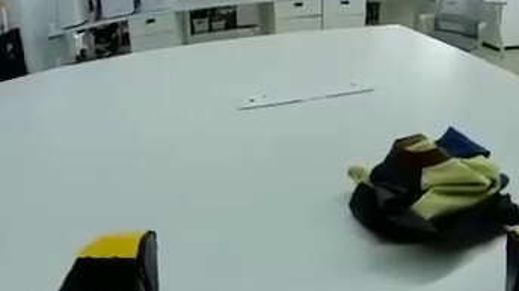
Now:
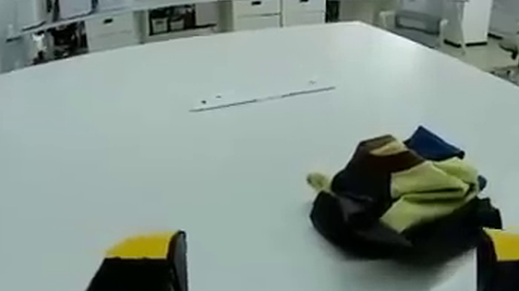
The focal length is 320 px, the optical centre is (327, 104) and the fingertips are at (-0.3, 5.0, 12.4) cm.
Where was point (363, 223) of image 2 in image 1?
[395, 209]
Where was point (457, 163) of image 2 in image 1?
[482, 161]
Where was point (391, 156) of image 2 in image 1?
[423, 152]
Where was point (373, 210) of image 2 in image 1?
[404, 199]
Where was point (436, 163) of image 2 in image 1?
[463, 160]
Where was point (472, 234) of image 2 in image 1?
[494, 226]
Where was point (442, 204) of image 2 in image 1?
[466, 196]
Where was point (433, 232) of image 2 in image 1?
[457, 221]
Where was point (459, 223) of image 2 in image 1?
[480, 215]
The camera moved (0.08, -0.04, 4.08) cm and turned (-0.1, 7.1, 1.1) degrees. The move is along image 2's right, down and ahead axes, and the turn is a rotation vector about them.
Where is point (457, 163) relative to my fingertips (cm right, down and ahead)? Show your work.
Same point in image 1: (482, 161)
Lens distortion: too large to triangulate
Estimated depth ≈ 30.2 cm
Right of the camera ≈ 13.2 cm
Down from the camera ≈ 6.0 cm
From the fingertips = (right, down, depth) − fingertips = (13.2, 6.0, 30.2) − (-0.3, 5.0, 12.4) = (13.5, 1.0, 17.8) cm
Between the fingers? no
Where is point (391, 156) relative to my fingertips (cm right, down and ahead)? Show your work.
Same point in image 1: (423, 152)
Lens distortion: small
Without the rotation = (423, 152) rotated by (0.1, -7.1, -1.1) degrees = (382, 149)
Shift in x = 382 − 391 = -9 px, too small to triangulate
Estimated depth ≈ 30.0 cm
Right of the camera ≈ 6.1 cm
Down from the camera ≈ 5.0 cm
From the fingertips = (right, down, depth) − fingertips = (6.1, 5.0, 30.0) − (-0.3, 5.0, 12.4) = (6.4, 0.0, 17.6) cm
Between the fingers? no
